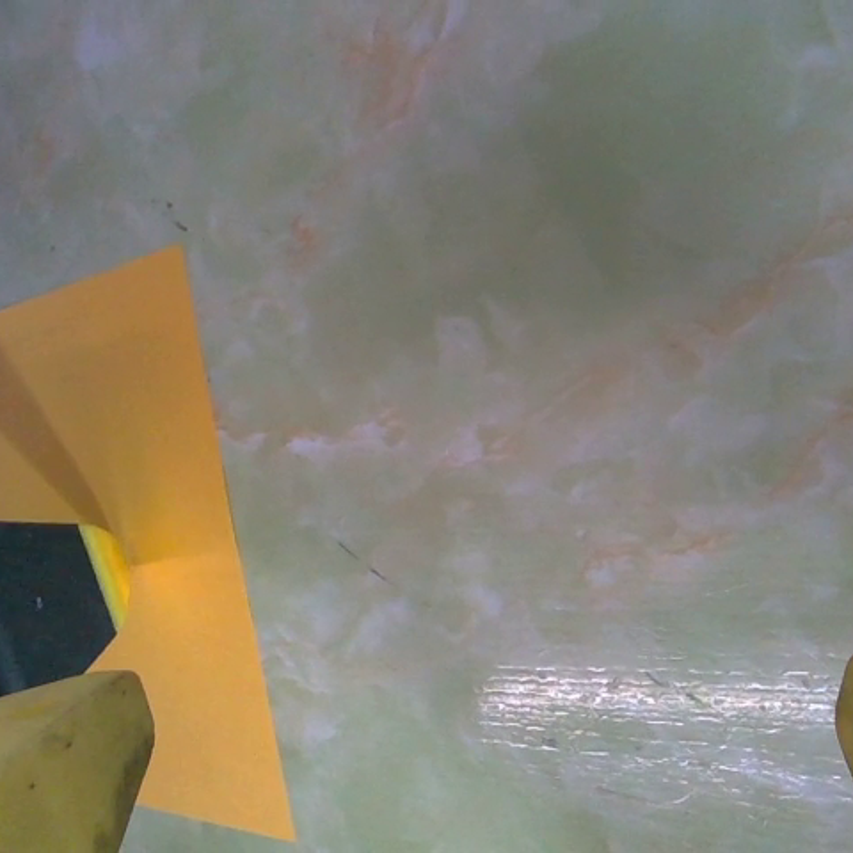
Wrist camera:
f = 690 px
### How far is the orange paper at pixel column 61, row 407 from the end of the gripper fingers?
Around 22.9 cm

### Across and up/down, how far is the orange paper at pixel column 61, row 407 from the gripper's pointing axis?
Left: 15.7 cm, down: 2.8 cm

